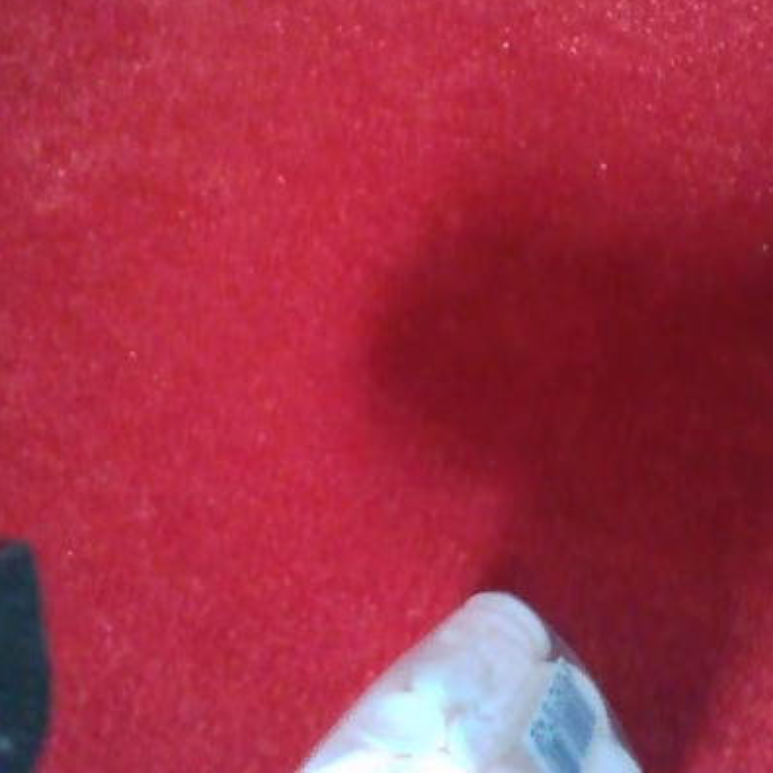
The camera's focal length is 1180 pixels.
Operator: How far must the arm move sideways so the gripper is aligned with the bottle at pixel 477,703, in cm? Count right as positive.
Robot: -0.3
